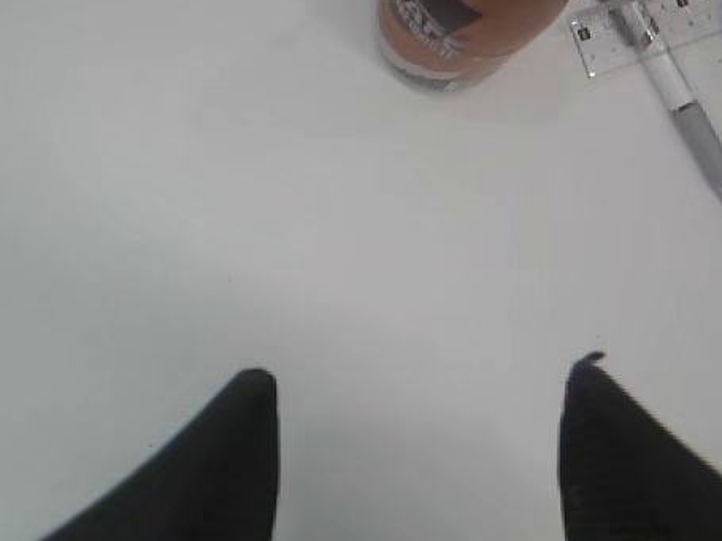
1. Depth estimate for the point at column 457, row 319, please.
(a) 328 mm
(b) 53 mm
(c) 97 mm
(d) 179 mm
(a)
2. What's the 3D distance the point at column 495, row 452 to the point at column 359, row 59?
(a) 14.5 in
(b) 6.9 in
(b)
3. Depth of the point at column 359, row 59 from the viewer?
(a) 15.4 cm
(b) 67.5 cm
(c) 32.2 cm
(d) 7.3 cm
(c)
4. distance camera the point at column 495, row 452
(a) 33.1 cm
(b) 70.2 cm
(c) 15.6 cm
(a)
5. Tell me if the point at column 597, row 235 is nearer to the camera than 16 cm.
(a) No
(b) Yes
(a)
